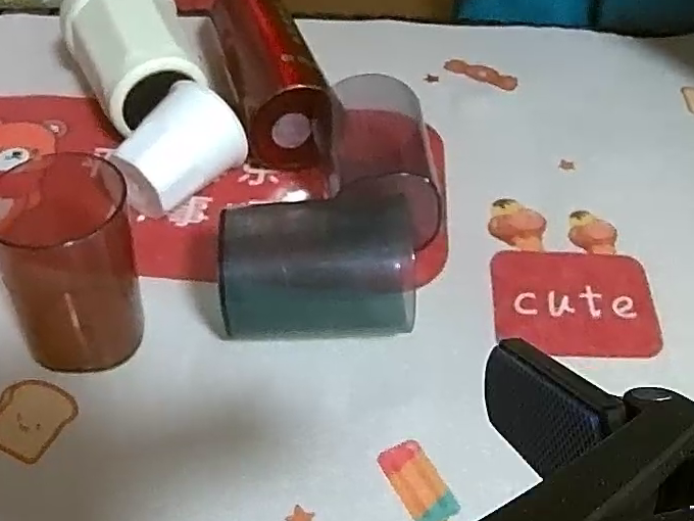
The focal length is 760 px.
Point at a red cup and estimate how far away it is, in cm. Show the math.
Position in the image: (280, 91)
Opposite edges: (234, 91), (317, 66)
Apparent size = sqrt((317 - 234)^2 + (91 - 66)^2) = 87 px
Physical size ≈ 5.8 cm
Depth = focal length * physical size / apparent size = 760 * 5.8 / 87 = 50.7 cm
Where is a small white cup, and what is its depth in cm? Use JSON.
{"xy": [185, 147], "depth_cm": 43.7}
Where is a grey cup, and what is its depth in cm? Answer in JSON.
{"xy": [320, 270], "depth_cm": 34.8}
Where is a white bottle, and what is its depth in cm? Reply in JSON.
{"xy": [121, 45], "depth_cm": 49.6}
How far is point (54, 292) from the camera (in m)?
0.325
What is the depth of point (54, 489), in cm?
31.0
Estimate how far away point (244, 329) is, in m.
0.362
